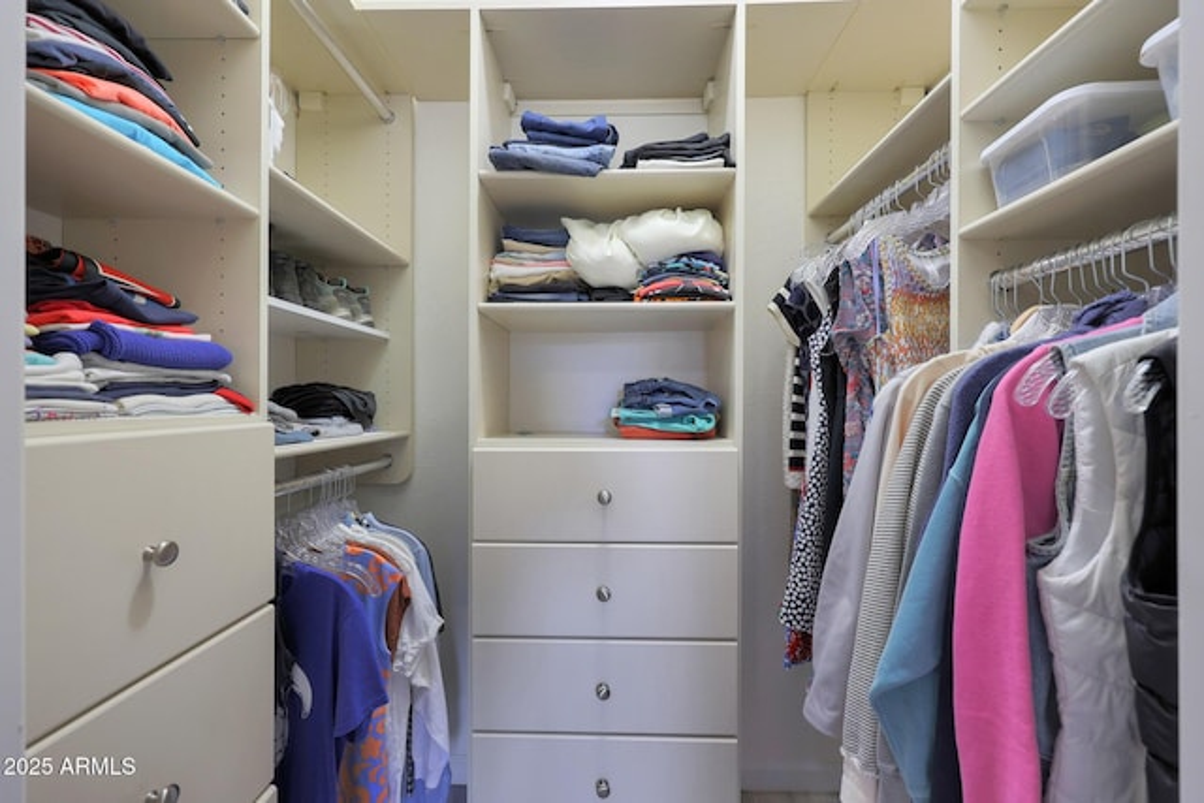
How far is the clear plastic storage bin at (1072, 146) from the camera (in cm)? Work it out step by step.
Edges: (988, 173), (1160, 84)
Real span ≈ 29.4 cm
Span in the image = √((1160 − 988)² + (173 − 84)²) = 194 px
Focal length ≈ 570 px
Distance from the camera = focal length × real span ÷ span in the image = 570 × 29.4 ÷ 194 = 86.4 cm
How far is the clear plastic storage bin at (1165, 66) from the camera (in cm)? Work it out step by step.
Edges: (1173, 19), (1173, 120)
Real span ≈ 12.5 cm
Span in the image = 120 − 19 = 101 px
Distance from the camera = focal length × real span ÷ span in the image = 570 × 12.5 ÷ 101 = 70.5 cm
